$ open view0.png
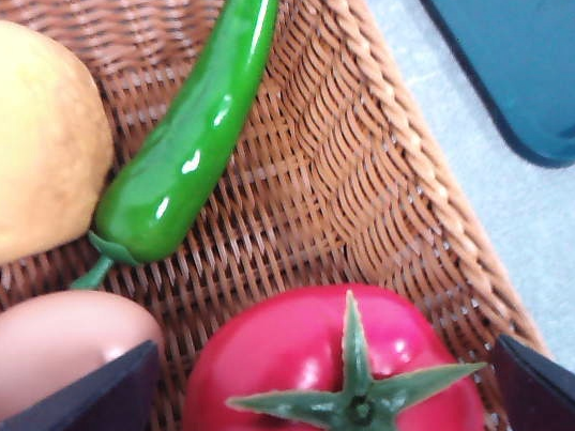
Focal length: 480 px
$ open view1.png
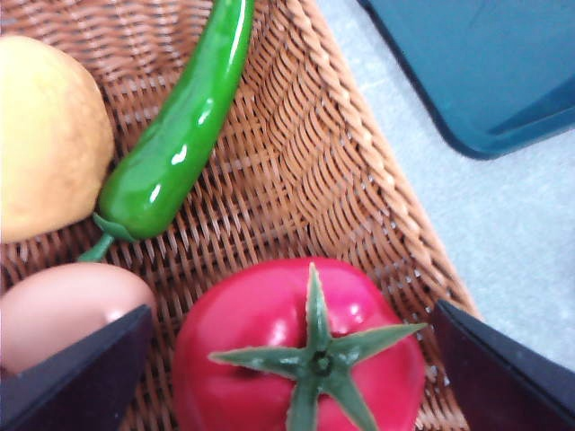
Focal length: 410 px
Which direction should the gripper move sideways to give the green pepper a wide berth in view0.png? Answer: right
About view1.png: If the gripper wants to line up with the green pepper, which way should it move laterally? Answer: left
